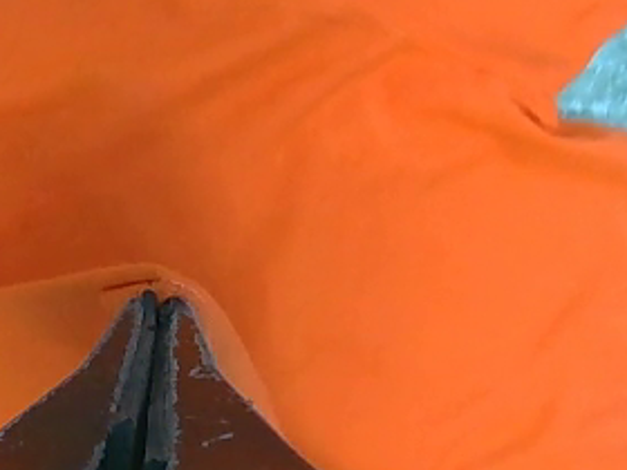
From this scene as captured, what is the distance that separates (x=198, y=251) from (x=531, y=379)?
17.4 centimetres

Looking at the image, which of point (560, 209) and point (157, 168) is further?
point (560, 209)

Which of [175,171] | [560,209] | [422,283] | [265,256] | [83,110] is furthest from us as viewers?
[560,209]

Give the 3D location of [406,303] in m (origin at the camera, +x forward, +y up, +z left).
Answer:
(0.352, -0.027, -0.035)

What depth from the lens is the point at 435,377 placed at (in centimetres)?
36.9

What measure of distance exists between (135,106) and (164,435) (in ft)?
0.671

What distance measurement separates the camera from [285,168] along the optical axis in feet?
1.023

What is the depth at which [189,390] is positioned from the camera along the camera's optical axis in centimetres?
10.1

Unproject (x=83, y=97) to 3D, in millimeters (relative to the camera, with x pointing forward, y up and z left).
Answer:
(269, 43, 72)

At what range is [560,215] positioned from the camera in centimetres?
38.5

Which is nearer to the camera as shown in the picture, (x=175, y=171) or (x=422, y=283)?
(x=175, y=171)

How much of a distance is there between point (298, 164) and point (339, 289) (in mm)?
52

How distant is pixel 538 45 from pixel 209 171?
0.148 metres

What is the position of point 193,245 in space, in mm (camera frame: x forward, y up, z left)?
(300, -3, 42)

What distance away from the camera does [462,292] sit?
366 millimetres

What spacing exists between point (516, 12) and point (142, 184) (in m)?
0.164

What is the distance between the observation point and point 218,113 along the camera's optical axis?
0.294 m

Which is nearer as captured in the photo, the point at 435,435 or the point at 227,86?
the point at 227,86

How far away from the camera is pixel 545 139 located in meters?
0.368

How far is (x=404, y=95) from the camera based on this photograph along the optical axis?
33.1 centimetres

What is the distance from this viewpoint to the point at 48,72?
0.857ft

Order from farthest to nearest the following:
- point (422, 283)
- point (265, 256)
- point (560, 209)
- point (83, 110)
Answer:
point (560, 209)
point (422, 283)
point (265, 256)
point (83, 110)

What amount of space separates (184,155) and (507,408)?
0.629ft
